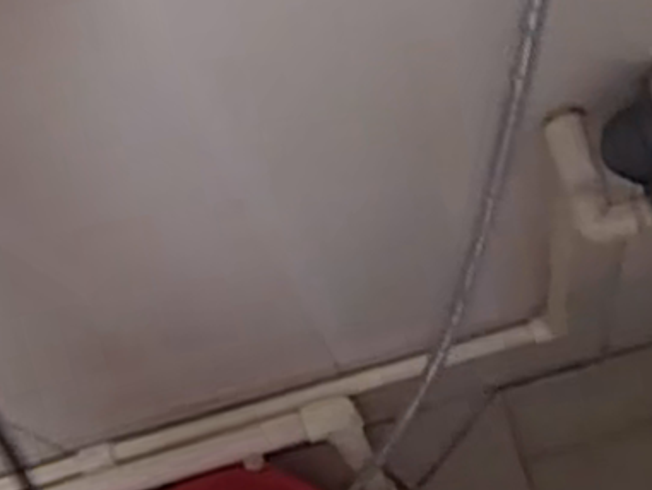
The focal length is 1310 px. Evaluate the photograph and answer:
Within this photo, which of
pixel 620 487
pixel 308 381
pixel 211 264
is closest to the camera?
pixel 211 264

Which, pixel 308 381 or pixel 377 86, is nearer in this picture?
pixel 377 86

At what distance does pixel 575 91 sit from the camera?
90.5 centimetres

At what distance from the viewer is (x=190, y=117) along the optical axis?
0.823 m

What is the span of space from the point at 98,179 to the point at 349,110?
173mm

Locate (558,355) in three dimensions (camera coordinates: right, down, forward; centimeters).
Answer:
(28.1, 13.4, 156.3)

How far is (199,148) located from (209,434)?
56.8cm

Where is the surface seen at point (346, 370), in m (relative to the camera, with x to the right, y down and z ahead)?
(0.021, 0.131, 1.360)

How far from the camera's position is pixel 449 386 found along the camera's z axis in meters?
1.591

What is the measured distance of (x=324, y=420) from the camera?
1.378m

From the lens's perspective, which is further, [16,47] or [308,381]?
[308,381]

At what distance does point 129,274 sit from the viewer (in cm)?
100.8

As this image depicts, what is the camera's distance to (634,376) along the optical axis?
154.3cm

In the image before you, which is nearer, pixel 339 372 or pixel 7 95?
pixel 7 95

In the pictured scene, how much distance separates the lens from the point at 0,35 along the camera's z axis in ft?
2.334

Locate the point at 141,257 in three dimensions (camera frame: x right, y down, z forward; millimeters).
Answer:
(-135, 10, 991)

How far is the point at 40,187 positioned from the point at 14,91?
0.120 meters

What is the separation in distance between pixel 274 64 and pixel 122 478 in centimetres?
70.6

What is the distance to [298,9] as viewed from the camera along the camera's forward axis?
2.391ft

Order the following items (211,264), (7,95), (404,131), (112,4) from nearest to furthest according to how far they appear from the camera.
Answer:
1. (112,4)
2. (7,95)
3. (404,131)
4. (211,264)

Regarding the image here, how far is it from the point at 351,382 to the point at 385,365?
4.3 centimetres

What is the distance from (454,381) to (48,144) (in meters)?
0.850

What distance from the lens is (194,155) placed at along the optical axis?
2.853ft
